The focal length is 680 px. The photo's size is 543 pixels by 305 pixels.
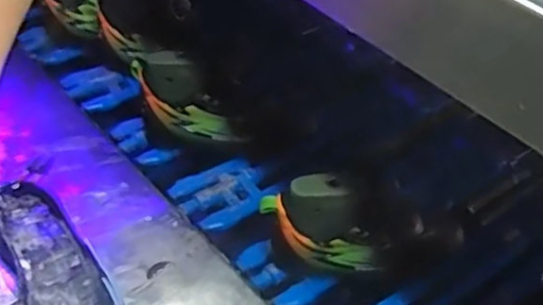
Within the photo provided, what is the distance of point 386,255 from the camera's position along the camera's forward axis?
73.5cm

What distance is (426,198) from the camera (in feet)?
2.890

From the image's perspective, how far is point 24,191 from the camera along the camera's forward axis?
74.3 centimetres

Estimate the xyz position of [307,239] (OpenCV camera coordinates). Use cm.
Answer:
(3.8, 9.1, 70.6)

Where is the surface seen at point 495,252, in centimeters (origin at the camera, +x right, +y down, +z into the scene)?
(26.6, 11.9, 78.9)

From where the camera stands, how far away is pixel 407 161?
0.926 metres

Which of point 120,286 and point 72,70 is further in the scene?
point 72,70

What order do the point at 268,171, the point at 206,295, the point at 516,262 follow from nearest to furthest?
the point at 206,295, the point at 516,262, the point at 268,171

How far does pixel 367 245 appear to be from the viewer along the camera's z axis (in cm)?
72.0

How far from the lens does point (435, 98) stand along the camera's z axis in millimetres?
1017

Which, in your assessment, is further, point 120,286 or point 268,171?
point 268,171

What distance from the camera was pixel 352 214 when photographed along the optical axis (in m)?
0.695

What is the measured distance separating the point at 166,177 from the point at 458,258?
39.0 centimetres

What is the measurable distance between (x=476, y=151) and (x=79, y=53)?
622 millimetres

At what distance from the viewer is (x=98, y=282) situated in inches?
26.49

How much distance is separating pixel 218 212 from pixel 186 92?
0.510ft

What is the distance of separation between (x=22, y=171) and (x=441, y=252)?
505 millimetres

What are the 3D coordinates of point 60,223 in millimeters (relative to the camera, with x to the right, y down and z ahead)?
(-224, 76, 728)

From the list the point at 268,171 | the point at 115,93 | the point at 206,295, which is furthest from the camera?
the point at 115,93

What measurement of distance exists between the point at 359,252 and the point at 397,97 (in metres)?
0.350

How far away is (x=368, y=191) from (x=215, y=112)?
0.883 ft

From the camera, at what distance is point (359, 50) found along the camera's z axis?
3.522ft
